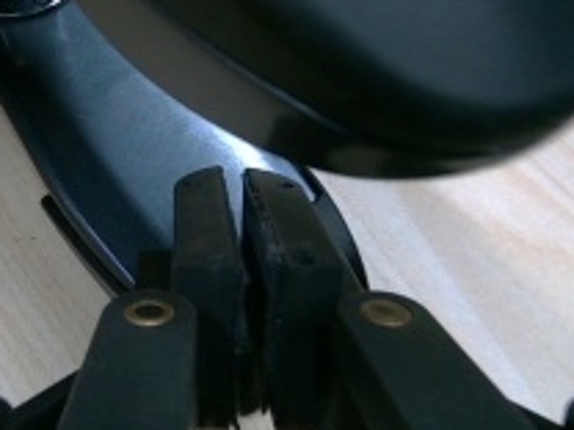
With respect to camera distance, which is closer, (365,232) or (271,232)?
(271,232)

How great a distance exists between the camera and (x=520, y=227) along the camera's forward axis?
6.16 inches

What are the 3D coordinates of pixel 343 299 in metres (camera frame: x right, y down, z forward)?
(0.006, 0.010, 0.073)

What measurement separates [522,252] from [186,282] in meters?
0.11

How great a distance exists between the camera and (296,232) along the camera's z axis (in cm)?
8.0

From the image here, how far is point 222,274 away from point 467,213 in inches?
3.84

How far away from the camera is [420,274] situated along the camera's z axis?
146 mm

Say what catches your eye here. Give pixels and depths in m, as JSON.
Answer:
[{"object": "glossy lip", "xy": [109, 128], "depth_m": 0.126}]

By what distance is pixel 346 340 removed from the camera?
0.07 metres

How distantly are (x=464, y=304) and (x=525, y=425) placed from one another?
94 mm

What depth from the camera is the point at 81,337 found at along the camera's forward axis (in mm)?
123

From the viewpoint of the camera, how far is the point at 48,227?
128 millimetres

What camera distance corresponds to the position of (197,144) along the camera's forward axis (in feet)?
0.41

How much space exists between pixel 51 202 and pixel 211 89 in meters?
0.09

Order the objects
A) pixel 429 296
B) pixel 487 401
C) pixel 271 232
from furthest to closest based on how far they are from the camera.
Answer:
pixel 429 296 → pixel 271 232 → pixel 487 401

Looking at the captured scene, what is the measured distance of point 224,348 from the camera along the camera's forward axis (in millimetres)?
71

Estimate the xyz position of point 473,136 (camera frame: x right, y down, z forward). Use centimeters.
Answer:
(1.2, -0.5, 4.3)

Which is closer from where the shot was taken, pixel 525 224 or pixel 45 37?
pixel 45 37
